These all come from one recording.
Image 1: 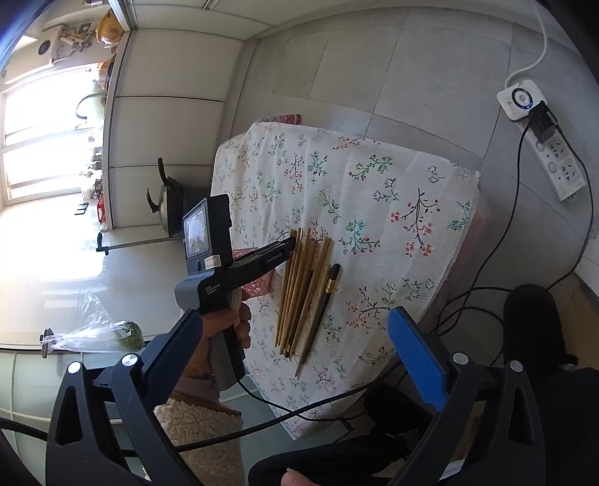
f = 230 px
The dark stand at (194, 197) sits 43in from the camera.
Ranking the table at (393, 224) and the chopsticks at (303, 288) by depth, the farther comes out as the chopsticks.
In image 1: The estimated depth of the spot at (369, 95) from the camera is 19in.
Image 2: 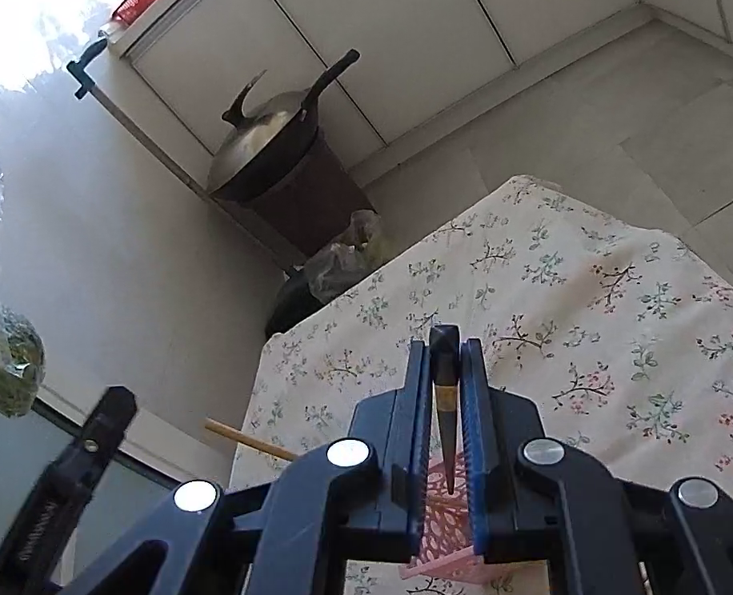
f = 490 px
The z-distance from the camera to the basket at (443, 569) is 11in.
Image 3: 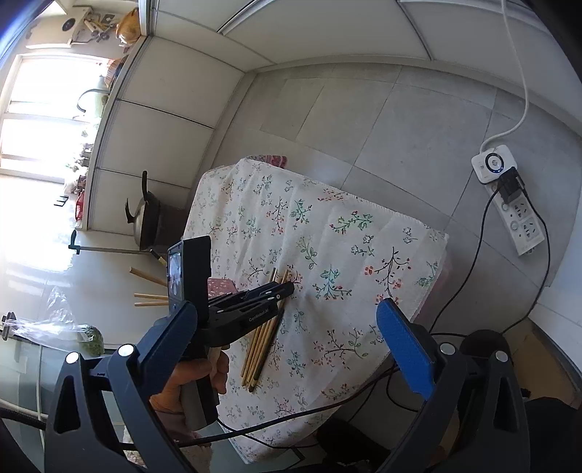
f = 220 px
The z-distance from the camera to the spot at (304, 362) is 11in.
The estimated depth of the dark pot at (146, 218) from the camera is 37in.
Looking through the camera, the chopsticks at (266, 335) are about 13in away.
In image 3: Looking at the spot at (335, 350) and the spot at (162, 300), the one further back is the spot at (162, 300).
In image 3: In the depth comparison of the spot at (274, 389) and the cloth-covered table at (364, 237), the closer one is the cloth-covered table at (364, 237).
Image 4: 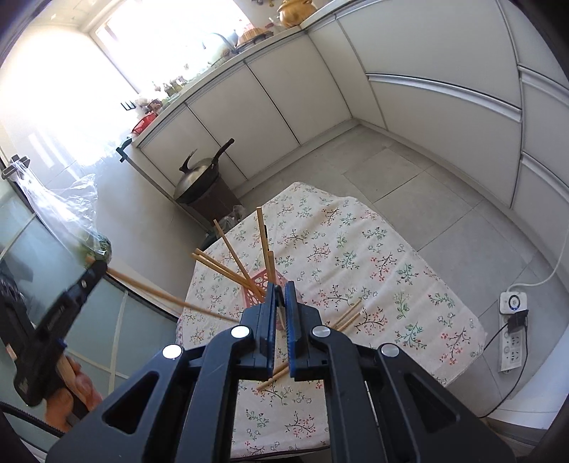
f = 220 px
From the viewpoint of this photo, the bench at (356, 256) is 16in away.
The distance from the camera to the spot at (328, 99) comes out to 44in.
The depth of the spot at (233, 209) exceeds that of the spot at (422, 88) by 26in.
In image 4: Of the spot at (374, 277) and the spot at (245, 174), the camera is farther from the spot at (245, 174).
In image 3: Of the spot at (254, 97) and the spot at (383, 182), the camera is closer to the spot at (383, 182).
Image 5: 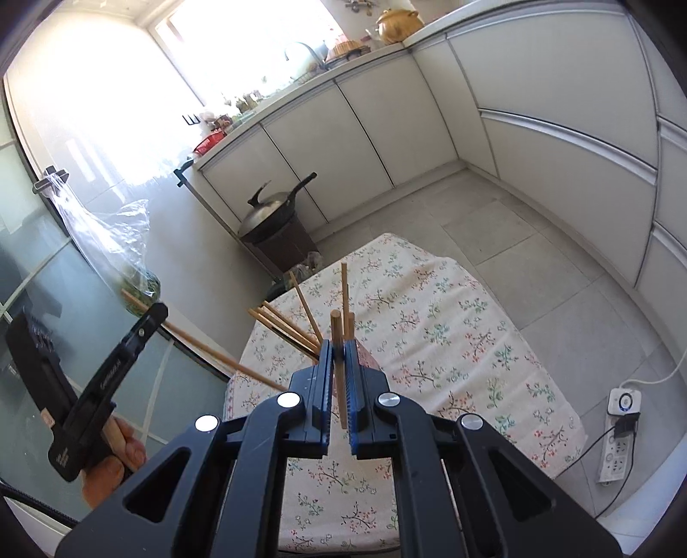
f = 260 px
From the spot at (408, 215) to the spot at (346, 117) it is 22in.
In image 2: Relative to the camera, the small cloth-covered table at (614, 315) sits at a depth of 16in.
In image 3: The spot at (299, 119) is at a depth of 30in.
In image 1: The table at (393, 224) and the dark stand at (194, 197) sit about 44in from each other.
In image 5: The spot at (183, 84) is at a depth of 49in.
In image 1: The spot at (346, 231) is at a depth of 10in.
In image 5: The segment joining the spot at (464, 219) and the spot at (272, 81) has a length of 59in.
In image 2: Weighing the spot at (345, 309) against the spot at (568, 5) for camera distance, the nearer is the spot at (345, 309).
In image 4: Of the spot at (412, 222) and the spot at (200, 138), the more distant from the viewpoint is the spot at (200, 138).
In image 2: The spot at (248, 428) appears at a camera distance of 25in.
